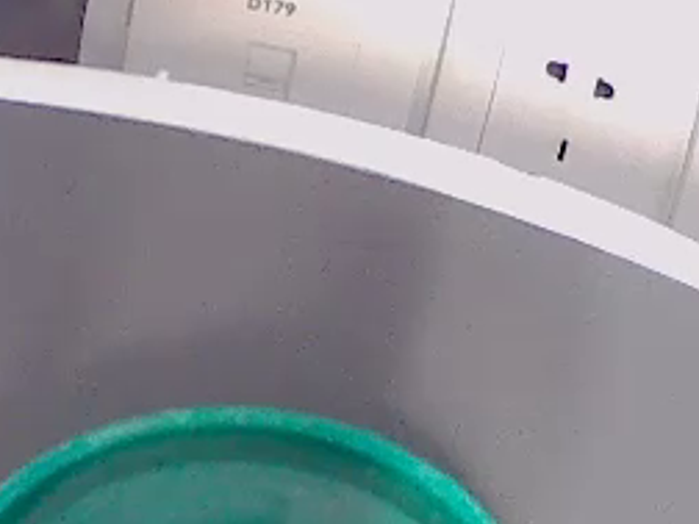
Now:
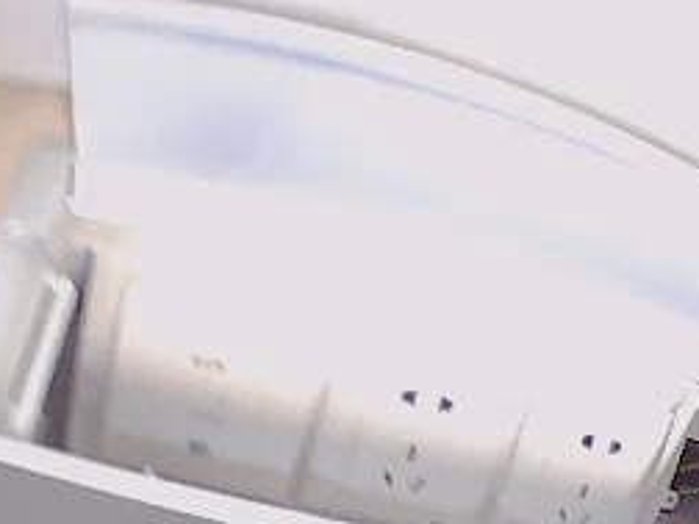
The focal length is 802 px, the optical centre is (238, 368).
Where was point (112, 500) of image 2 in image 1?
[75, 132]
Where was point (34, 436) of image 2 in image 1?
out of view
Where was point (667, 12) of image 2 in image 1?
out of view
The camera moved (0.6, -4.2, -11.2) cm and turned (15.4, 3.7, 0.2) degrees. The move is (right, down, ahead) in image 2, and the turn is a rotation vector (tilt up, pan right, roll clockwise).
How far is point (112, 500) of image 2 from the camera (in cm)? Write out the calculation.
In image 1: (75, 132)
Lens distortion: too large to triangulate
Depth ≈ 22.0 cm
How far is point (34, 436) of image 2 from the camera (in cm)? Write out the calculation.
In image 1: out of view, so can't triangulate
Depth ≈ 24.1 cm
